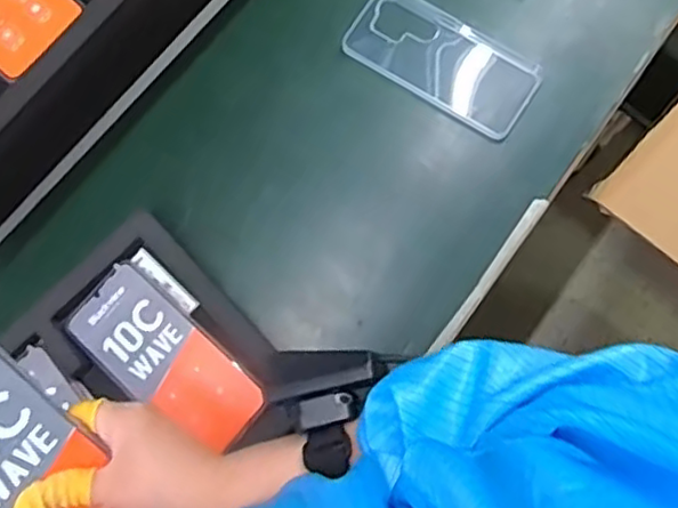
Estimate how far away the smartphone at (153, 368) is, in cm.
59.5
